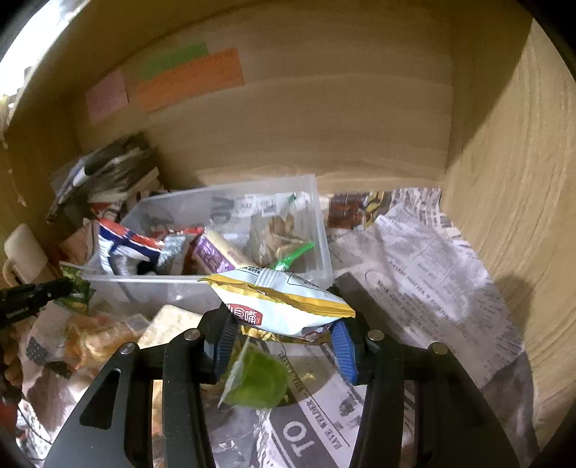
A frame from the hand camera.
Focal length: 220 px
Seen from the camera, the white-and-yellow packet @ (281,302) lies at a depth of 3.7 in.
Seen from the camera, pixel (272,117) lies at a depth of 11.6 in.
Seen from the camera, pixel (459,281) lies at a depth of 7.6 in.
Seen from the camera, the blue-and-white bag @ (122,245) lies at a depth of 6.7 in.
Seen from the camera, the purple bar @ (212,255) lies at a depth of 9.0 in.
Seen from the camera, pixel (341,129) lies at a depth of 11.3 in.
